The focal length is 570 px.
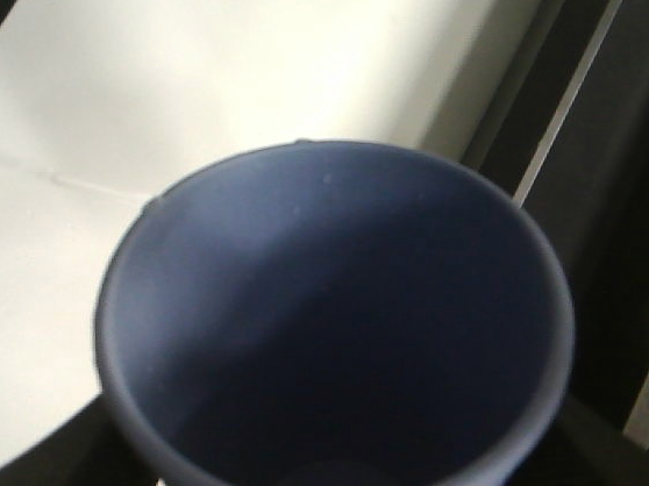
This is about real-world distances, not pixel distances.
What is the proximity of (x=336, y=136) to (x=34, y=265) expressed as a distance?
18.4 centimetres

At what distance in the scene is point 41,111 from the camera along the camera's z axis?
0.324 m

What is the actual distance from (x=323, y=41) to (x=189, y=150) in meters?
0.103

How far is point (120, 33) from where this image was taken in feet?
1.086

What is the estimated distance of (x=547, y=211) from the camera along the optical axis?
1.037 ft

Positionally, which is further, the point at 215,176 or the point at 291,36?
the point at 291,36

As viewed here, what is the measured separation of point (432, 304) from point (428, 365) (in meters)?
0.015

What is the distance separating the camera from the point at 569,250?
0.325m

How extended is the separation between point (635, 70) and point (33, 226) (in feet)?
1.151

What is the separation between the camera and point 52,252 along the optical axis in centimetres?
32.0

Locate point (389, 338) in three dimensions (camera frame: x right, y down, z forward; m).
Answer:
(0.015, 0.023, 0.137)

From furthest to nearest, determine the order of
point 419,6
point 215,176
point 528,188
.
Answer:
point 419,6, point 528,188, point 215,176

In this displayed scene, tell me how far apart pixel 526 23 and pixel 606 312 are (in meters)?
0.182

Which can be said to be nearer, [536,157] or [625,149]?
[536,157]

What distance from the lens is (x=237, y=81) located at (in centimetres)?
33.5

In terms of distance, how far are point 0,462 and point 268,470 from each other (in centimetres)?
28.9

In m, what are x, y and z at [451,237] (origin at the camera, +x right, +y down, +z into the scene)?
(0.026, -0.001, 0.116)

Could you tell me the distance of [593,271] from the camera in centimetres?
33.0

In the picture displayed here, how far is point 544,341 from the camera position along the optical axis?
0.093 metres

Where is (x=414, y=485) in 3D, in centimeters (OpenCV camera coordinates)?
(1.2, 3.3, 7.9)

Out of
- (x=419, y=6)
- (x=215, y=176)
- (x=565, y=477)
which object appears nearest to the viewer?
(x=565, y=477)

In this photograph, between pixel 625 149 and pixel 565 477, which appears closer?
pixel 565 477

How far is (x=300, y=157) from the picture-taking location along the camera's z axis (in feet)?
0.389
